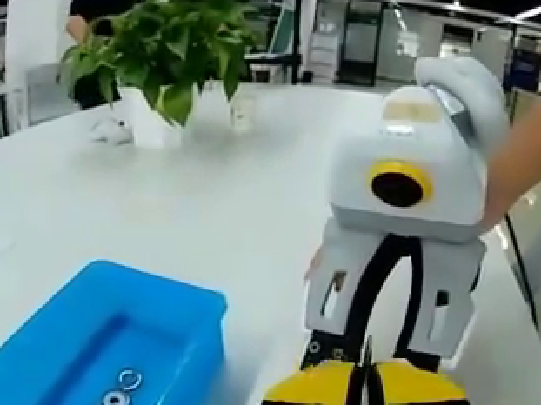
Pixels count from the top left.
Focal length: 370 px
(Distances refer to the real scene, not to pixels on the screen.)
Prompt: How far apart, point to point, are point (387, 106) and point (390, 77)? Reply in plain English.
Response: In the real scene, point (387, 106) and point (390, 77) are separated by 232.7 inches, point to point.

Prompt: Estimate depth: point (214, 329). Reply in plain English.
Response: The camera depth at point (214, 329) is 9.0 inches.

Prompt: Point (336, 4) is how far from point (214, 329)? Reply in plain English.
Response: The distance separating point (214, 329) and point (336, 4) is roughly 237.7 inches.

